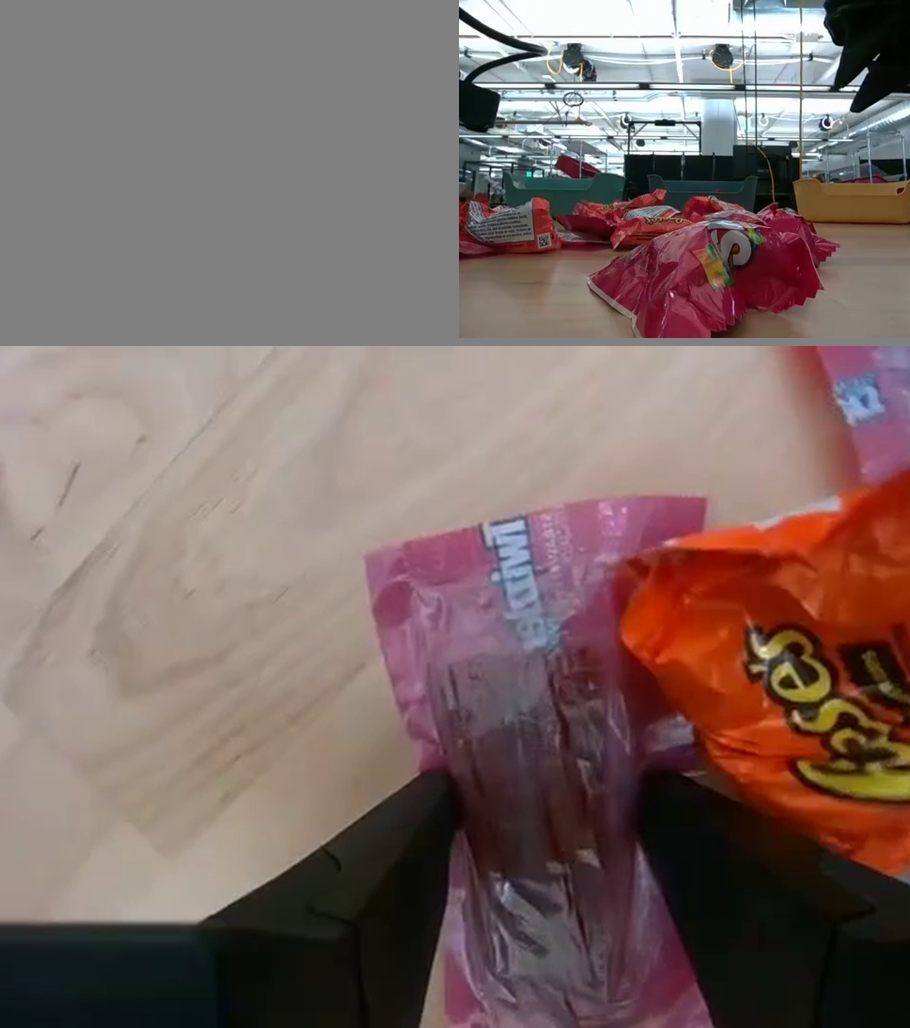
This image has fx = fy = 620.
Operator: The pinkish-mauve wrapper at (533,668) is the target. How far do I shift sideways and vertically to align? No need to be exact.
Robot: 0 inches left; 1 inch up
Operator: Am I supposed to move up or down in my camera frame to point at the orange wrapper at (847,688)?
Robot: Up
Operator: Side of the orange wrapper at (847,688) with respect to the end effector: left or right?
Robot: Right
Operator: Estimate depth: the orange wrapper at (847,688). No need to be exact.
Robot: 3 inches
